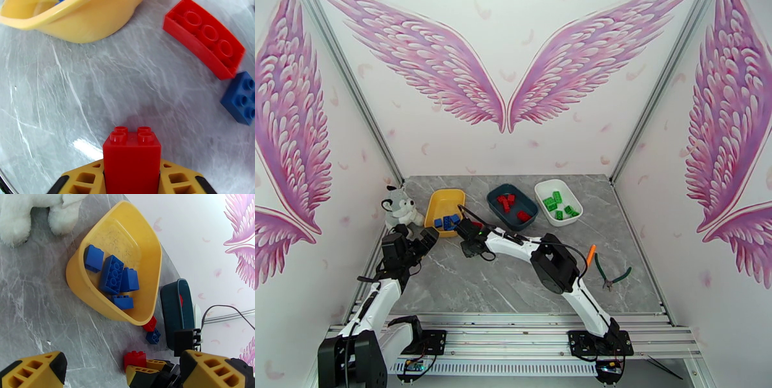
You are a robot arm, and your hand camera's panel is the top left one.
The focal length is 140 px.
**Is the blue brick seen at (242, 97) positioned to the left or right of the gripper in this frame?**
Right.

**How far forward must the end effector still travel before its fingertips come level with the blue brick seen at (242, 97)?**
0.7 cm.

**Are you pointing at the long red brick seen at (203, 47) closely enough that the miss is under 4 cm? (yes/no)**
No.

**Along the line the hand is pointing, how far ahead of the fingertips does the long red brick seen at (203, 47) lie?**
2.5 cm.

